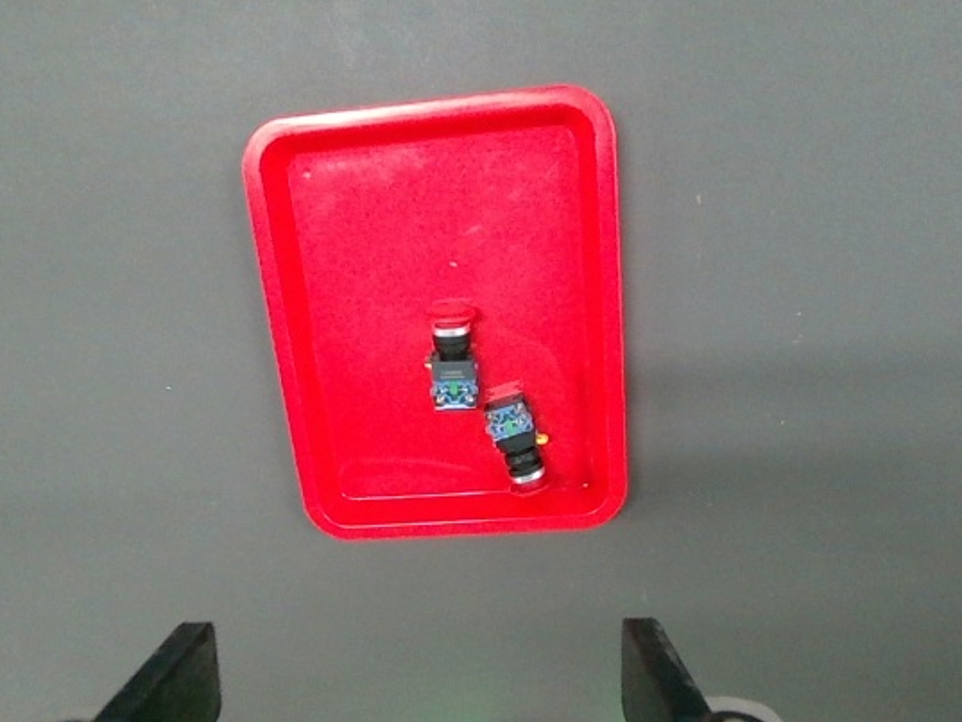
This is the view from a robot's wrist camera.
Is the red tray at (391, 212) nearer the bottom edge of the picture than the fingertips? No
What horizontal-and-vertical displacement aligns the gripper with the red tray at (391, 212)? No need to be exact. Left 5 centimeters, then up 17 centimeters
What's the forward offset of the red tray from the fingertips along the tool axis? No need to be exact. Around 38 centimeters
